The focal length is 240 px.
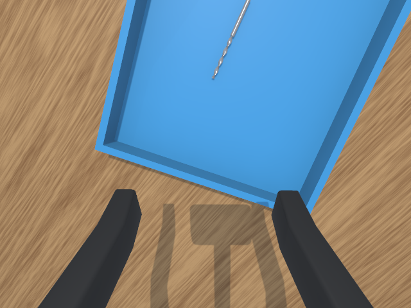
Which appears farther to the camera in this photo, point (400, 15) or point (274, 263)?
point (274, 263)

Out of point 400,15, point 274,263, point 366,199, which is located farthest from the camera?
point 274,263

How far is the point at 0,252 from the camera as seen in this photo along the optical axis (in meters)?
0.239

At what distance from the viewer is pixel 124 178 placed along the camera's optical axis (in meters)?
0.212

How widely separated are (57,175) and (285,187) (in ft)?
0.662

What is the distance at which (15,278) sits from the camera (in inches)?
9.69

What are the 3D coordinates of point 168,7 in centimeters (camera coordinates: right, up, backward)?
(-2.7, 10.7, -17.5)

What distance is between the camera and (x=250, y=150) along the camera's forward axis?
0.646ft

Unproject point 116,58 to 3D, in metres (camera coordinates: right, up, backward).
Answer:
(-0.062, 0.066, -0.166)

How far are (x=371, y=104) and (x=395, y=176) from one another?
0.065 m

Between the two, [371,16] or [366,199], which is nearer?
[371,16]

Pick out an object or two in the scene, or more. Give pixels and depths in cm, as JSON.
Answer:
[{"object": "tray", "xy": [254, 95], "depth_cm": 18.6}]

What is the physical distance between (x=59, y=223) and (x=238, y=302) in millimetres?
190

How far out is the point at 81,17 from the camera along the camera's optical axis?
18.2cm

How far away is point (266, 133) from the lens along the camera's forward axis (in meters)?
0.193

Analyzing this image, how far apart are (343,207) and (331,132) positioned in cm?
7.1

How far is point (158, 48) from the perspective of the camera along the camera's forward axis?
7.15 inches

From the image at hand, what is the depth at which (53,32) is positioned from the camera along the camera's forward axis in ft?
0.610
